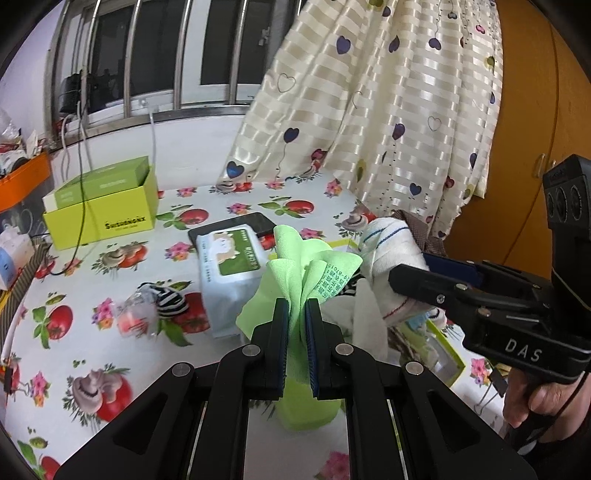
how about the surface at 284,351, is it farther than 0.2 metres from the camera
Return a boolean. -> False
Give a pixel on a yellow-green box, and its distance along the optical axis in m. It may not be in the frame, in which case answer 'unknown'. -> 99,221, 0.325 metres
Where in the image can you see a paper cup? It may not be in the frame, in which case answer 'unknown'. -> unknown
